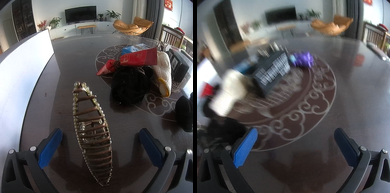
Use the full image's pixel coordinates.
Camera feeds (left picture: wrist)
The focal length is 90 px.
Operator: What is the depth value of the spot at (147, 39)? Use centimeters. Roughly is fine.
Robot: 41
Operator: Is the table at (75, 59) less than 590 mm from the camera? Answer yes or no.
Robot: Yes
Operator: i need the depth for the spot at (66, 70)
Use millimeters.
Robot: 206
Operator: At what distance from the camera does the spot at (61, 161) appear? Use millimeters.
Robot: 90
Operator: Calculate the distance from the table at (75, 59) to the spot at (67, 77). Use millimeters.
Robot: 80
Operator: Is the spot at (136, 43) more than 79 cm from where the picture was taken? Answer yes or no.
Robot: No
